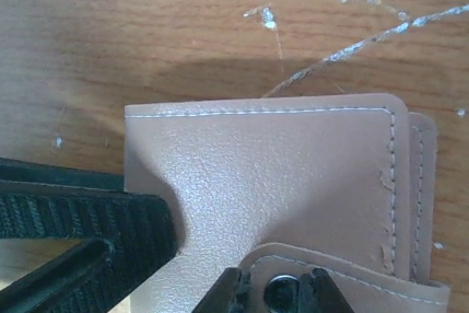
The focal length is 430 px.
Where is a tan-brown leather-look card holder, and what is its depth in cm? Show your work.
Position in the image: (278, 186)
Endpoints: (178, 255), (431, 243)
Span in the image = sqrt((431 - 178)^2 + (255 - 243)^2) = 253 px
Real span: about 6.1 cm
Depth = focal length * real span / span in the image = 430 * 6.1 / 253 = 10.4 cm
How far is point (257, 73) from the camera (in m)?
0.12
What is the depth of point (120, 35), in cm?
12.9
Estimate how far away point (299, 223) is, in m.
0.10
